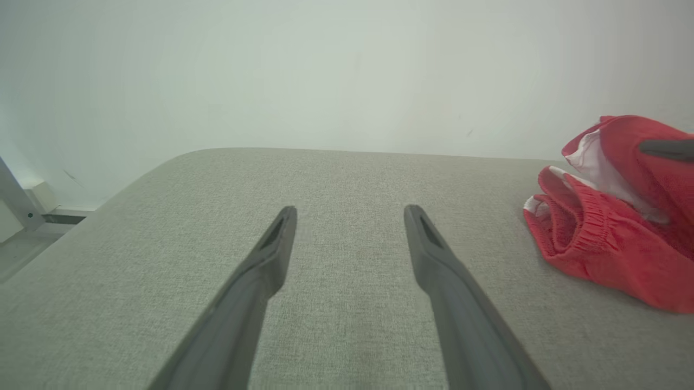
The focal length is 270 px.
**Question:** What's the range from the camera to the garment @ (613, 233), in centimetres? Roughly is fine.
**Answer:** 20cm

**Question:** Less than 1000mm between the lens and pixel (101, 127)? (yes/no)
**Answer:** yes

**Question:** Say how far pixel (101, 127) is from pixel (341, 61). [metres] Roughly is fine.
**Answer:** 0.63m

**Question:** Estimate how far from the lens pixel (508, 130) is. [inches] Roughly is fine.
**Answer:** 24in

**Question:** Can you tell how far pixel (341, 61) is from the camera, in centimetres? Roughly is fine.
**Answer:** 55cm

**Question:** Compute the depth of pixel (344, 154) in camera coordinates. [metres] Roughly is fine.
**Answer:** 0.44m

